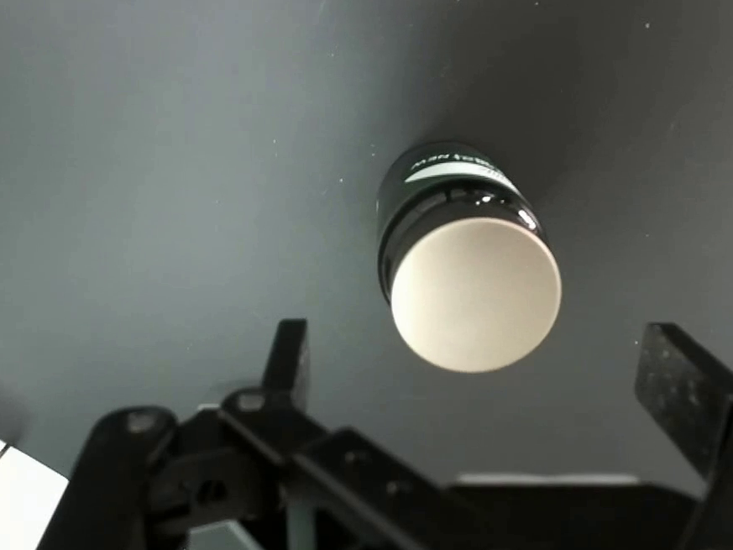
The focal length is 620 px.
Q: please estimate depth for the spot at (56,386)
Use centimeters. Digits only.
A: 35.7
Q: What's farther from the viewpoint: the spot at (373,134) or the spot at (97,388)?
A: spot at (97,388)
Q: whether the spot at (500,248) is farther from the viewer than the spot at (95,159)
A: No
Q: Looking at this photo, what's the depth of the spot at (620,2) (centimeters)? Digits only.
A: 27.3
